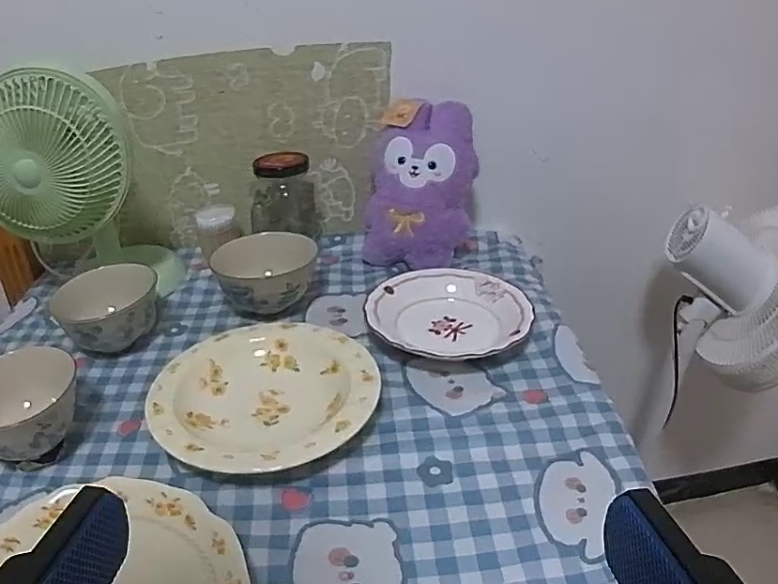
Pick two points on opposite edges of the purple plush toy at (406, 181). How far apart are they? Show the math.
Physical span ≈ 12.0 cm
Edges: (373, 178), (469, 189)
Span in the image = √((469 − 373)² + (189 − 178)²) = 97 px
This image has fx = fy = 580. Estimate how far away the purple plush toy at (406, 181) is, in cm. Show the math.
Distance = focal length × physical span / span in the image = 580 × 12.0 / 97 = 71.8 cm
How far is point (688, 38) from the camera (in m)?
0.672
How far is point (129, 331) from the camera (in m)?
0.567
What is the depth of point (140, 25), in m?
0.644
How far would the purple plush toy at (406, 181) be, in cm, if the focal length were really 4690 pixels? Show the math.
Distance = focal length × physical span / span in the image = 4690 × 12.0 / 97 = 580.2 cm
